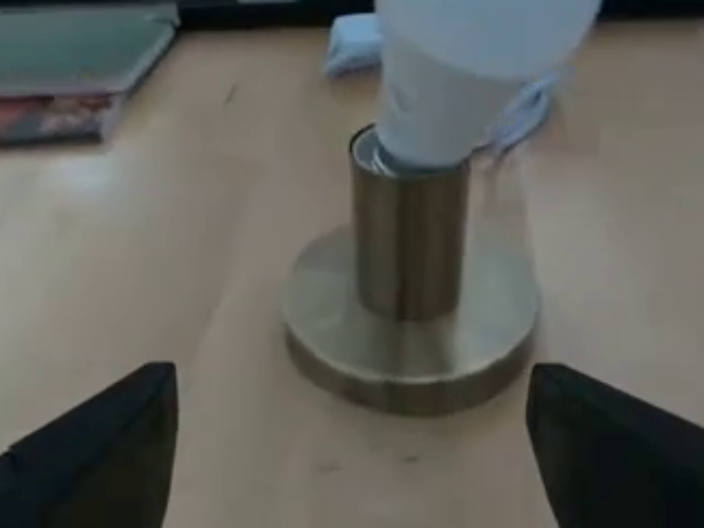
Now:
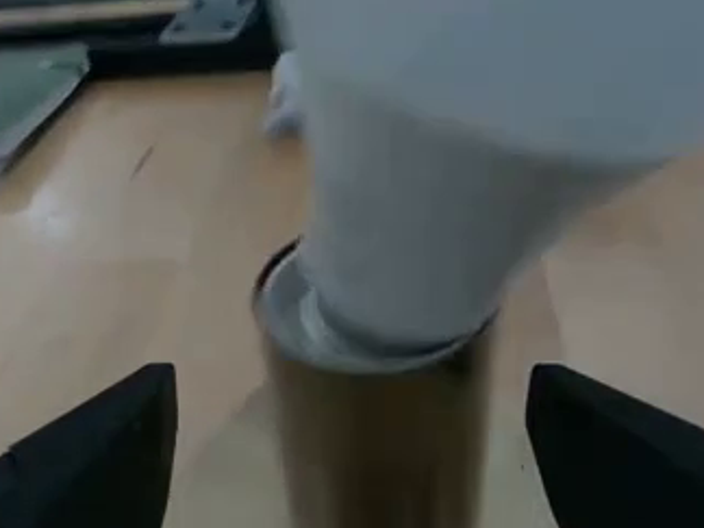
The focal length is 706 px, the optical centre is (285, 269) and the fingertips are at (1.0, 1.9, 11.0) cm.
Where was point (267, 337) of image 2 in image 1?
[355, 167]
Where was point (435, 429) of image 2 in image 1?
[436, 223]
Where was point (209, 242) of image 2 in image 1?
[287, 152]
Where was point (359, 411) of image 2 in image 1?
[401, 202]
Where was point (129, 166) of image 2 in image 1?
[220, 98]
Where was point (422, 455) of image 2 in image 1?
[429, 237]
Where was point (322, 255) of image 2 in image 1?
[387, 125]
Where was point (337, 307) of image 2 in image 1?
[392, 152]
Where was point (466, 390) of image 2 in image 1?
[452, 205]
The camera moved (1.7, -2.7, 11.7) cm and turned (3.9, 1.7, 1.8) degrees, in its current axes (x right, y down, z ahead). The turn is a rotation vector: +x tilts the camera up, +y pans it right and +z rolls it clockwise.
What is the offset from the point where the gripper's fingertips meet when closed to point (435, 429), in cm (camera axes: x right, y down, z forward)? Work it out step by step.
Match in image 1: (436, 223)
Lens distortion: small
Without the rotation = (436, 223) rotated by (-3.9, -1.7, -1.8) degrees = (413, 267)
Disparity in y = 267 − 429 = -162 px
Pixels from centre = 267 − 269 = -2 px
Depth = (focal length × move down − pixels from centre × move ahead) / disparity = (706 × (-2.7) − (-2) × 11.7) / (-162) = (-1906.2 − (-23.4)) / (-162) = -1882.8 / (-162) = 11.6 cm
Right of the camera = (x − centre x) × depth / focal length = (435 − 285) × 11.6 / 706 = 2.5 cm
Down from the camera = (y − centre y) × depth / focal length = (429 − 269) × 11.6 / 706 = 2.6 cm
From the fingertips = (right, down, depth) − fingertips = (2.5, 2.6, 11.6) − (1.0, 1.9, 11.0) = (1.5, 0.7, 0.6) cm
Between the fingers? yes
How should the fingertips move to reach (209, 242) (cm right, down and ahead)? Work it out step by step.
Match in image 1: (287, 152)
Lens distortion: small
Without the rotation = (287, 152) rotated by (-3.9, -1.7, -1.8) degrees = (263, 201)
Disparity in x = 263 − 209 = 54 px
Pixels from centre = 263 − 285 = -22 px
Depth = (focal length × move right − pixels from centre × move ahead) / disparity = (706 × 1.7 − (-22) × 11.7) / 54 = (1200.2 − (-257.4)) / 54 = 1457.6 / 54 = 27.0 cm
Right of the camera = (x − centre x) × depth / focal length = (209 − 285) × 27.0 / 706 = -2.9 cm
Down from the camera = (y − centre y) × depth / focal length = (242 − 269) × 27.0 / 706 = -1.0 cm
From the fingertips = (right, down, depth) − fingertips = (-2.9, -1.0, 27.0) − (1.0, 1.9, 11.0) = (-3.9, -2.9, 16.0) cm
Between the fingers? no
